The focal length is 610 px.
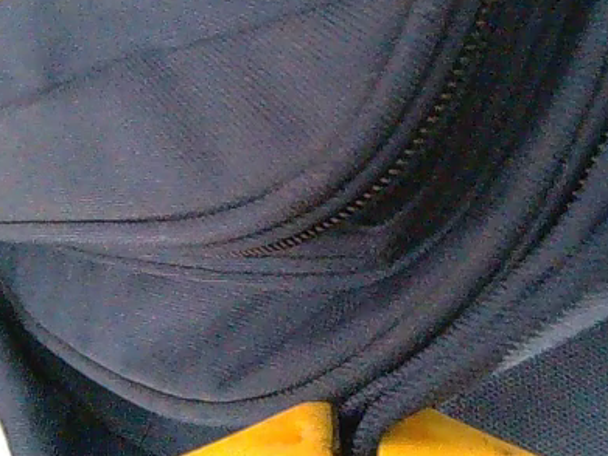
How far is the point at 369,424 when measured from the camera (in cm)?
7.9

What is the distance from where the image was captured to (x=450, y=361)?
7.7 centimetres

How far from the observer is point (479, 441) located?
0.075 meters

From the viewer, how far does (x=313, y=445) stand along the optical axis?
0.077 metres

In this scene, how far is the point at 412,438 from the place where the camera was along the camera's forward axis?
7.7 cm
